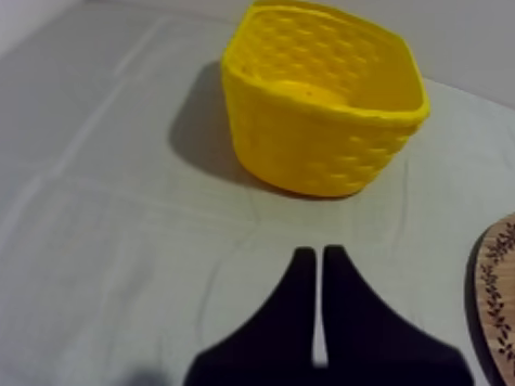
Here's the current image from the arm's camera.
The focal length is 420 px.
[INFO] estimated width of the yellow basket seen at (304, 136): 0.177 m
